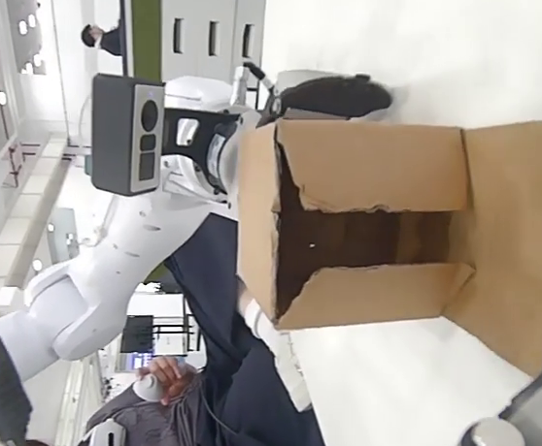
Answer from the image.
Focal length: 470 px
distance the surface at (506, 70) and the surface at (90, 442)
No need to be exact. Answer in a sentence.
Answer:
A string stretched from the surface at (506, 70) to the surface at (90, 442) would measure 1053 millimetres.
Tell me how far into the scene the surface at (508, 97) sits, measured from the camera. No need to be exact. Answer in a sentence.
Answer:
The z-distance from the camera to the surface at (508, 97) is 175 millimetres.
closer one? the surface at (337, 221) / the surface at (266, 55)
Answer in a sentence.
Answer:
In this photo, of the surface at (337, 221) and the surface at (266, 55), the one closer to the camera is the surface at (337, 221).
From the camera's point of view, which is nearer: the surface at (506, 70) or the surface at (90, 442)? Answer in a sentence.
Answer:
In the depth comparison of the surface at (506, 70) and the surface at (90, 442), the closer one is the surface at (506, 70).
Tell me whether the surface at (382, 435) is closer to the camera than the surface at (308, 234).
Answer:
nope
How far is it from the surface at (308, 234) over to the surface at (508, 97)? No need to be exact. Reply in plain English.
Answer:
Straight-line distance, the surface at (308, 234) to the surface at (508, 97): 91 millimetres.
